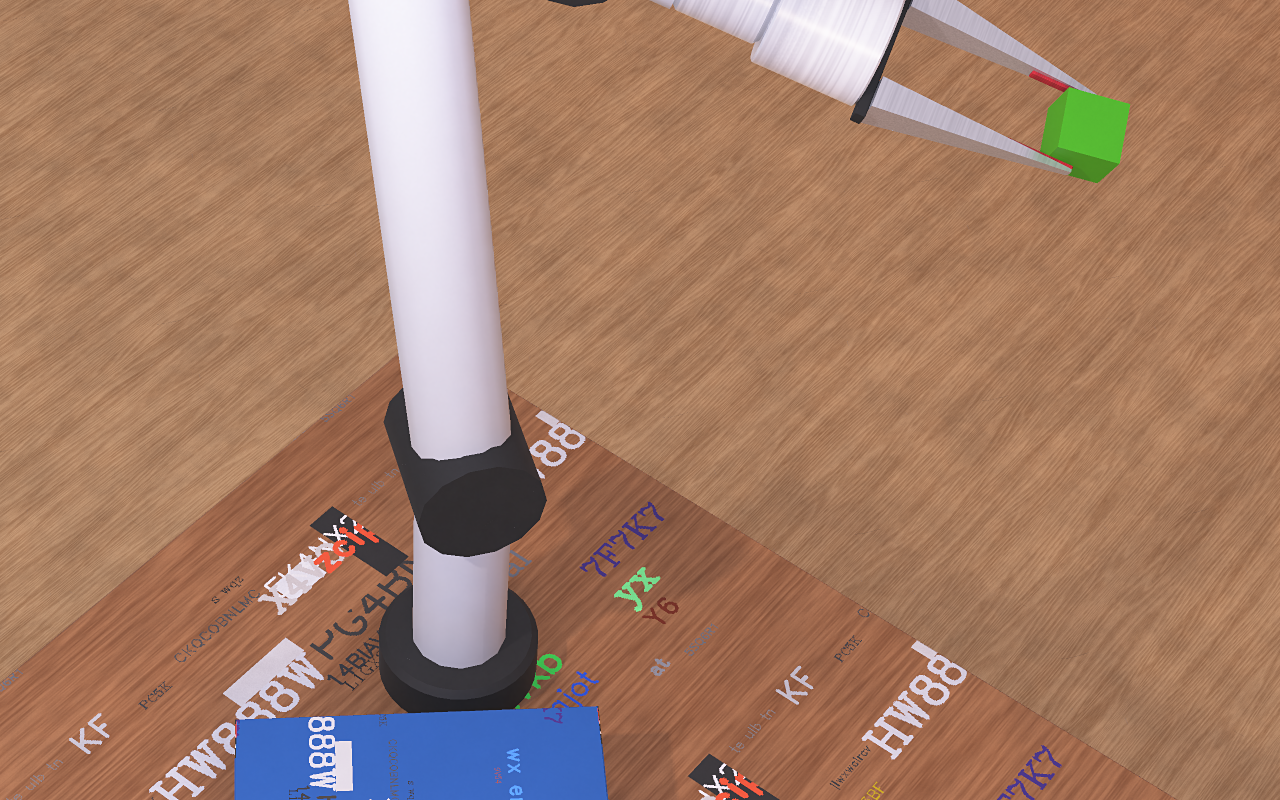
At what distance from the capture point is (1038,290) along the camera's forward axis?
110.82 inches

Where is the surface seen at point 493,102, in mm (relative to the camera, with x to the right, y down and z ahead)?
(-164, -332, 2962)

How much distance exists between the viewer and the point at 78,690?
5.169 ft

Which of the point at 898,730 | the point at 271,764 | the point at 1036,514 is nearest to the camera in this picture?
the point at 271,764

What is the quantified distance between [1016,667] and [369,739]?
3.638 feet

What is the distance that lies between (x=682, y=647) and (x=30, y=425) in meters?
1.146

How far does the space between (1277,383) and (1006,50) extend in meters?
1.407

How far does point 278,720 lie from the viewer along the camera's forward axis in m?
1.482

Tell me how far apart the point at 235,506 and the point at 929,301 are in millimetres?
1256

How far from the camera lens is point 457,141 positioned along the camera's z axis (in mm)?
1262

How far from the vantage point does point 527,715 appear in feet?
4.907

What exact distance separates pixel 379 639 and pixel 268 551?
122 mm

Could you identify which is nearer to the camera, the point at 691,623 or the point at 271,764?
the point at 271,764

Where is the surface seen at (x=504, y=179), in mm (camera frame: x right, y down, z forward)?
(-147, -239, 2876)

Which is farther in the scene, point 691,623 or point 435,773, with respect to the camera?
point 691,623

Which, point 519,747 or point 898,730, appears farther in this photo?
point 898,730

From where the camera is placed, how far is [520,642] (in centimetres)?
157.9

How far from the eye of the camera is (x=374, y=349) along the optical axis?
2.688 meters

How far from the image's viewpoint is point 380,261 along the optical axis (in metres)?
2.775

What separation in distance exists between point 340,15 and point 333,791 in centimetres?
173.5

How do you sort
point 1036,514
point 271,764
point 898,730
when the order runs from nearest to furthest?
point 271,764 < point 898,730 < point 1036,514

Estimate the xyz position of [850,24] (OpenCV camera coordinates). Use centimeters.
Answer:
(11.0, -19.6, 138.6)

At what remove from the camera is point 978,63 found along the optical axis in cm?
306.9
